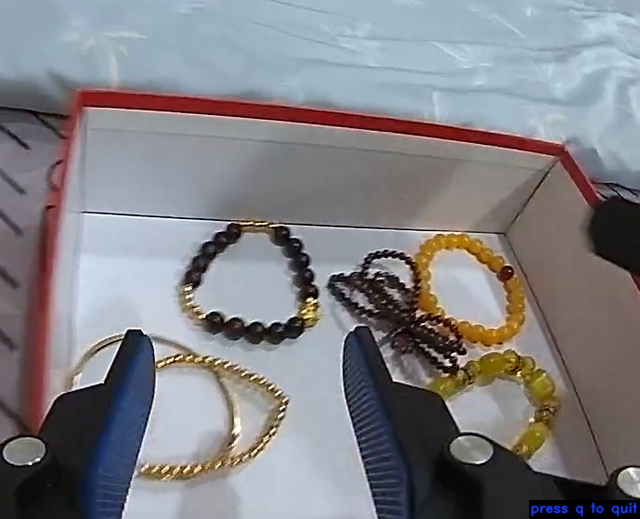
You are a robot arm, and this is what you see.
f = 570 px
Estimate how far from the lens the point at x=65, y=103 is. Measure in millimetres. 238
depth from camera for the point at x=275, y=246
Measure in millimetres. 253
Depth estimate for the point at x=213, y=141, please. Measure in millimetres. 215
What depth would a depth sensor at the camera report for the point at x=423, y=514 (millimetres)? 74
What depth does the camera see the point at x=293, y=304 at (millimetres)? 236
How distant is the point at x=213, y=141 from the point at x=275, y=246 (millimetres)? 59
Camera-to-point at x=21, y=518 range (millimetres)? 63
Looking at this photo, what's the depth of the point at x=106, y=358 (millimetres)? 193
